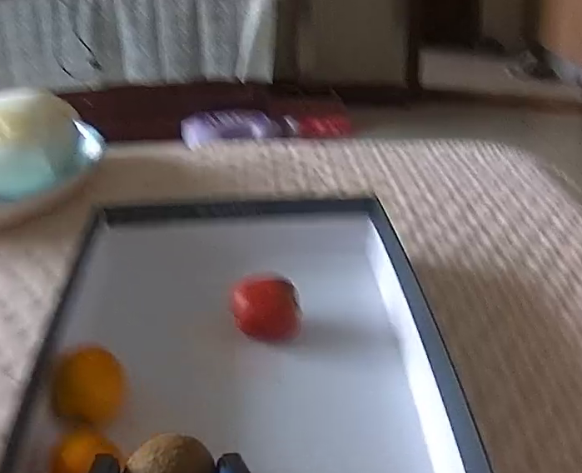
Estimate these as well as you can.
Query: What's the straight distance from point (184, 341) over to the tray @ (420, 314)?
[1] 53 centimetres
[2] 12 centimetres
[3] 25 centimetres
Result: [2]
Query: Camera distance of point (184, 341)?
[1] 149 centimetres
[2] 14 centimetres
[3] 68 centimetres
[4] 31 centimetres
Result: [4]
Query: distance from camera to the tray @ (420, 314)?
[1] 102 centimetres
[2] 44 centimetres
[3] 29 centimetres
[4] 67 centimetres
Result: [3]
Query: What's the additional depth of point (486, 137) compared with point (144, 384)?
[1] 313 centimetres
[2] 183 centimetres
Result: [2]
